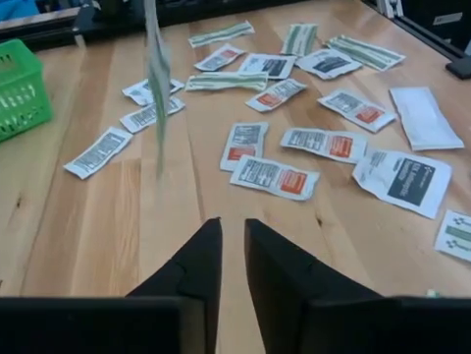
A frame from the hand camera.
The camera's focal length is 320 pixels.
What's the physical length of the white packet at [263, 175] in inches? Tell me briefly.

2.4 in.

Please report the distance between the lens and the white packet at [263, 175]. (Unit: inches) Tell me briefly.

9.6 in from the camera.

